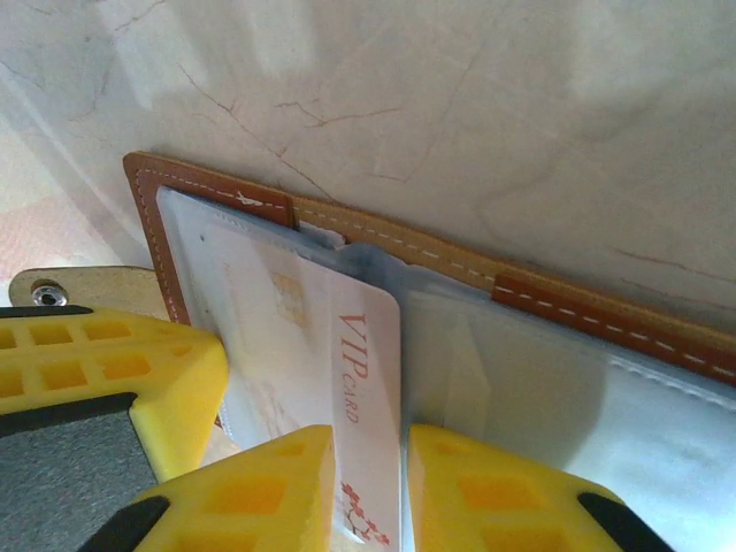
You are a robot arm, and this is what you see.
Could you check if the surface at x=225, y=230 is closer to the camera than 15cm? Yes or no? Yes
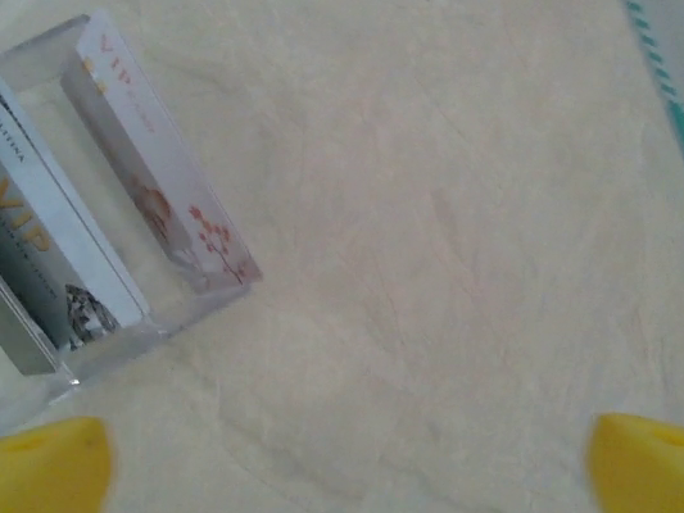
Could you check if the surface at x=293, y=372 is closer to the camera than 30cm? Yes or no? Yes
